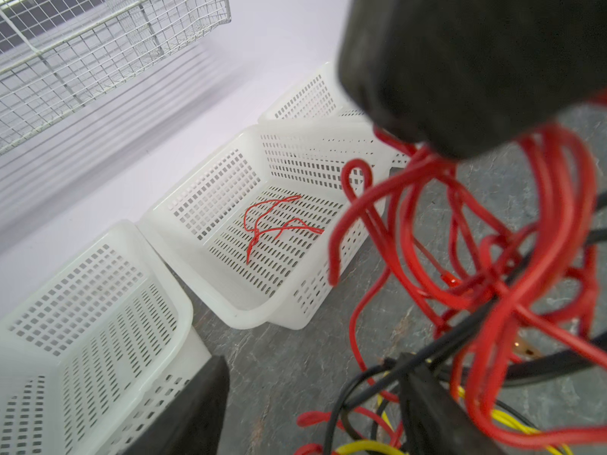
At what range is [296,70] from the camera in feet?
1.881

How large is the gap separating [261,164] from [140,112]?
0.218m

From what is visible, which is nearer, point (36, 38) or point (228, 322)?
point (228, 322)

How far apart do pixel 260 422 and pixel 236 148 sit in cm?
41.0

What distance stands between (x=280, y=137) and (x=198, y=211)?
0.629 feet

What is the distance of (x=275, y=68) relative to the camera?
0.545 metres

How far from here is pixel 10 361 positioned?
0.382m

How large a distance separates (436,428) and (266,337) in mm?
260

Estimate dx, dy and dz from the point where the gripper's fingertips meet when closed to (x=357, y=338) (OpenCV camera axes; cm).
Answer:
(5.4, 5.5, 16.6)

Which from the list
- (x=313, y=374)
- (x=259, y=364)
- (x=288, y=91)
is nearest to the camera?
(x=313, y=374)

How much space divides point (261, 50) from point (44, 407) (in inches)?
25.38

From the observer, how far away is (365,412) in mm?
215

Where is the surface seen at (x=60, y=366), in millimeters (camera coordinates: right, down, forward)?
(-383, 206, 416)

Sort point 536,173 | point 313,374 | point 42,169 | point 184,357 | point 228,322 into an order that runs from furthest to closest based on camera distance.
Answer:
point 42,169 → point 313,374 → point 184,357 → point 228,322 → point 536,173

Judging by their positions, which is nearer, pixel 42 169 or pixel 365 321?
pixel 365 321

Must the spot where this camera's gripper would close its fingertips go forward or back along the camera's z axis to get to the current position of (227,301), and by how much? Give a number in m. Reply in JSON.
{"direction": "forward", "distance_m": 0.125}

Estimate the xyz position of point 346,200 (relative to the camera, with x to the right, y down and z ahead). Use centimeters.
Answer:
(6.6, -4.0, 39.1)

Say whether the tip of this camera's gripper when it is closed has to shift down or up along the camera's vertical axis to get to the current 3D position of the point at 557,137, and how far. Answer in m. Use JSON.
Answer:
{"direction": "up", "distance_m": 0.066}

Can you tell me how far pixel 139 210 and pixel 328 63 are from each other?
0.500 meters

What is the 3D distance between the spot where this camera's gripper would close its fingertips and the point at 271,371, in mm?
206

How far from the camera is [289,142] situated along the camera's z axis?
1.412ft

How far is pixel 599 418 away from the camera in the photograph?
16.3 cm

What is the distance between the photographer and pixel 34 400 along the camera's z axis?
0.360m

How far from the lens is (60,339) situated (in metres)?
0.420

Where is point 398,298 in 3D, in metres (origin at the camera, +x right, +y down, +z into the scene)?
(0.101, 0.070, 0.269)

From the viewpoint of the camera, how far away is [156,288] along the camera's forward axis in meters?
0.449

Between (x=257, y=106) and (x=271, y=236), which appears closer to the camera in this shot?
(x=271, y=236)
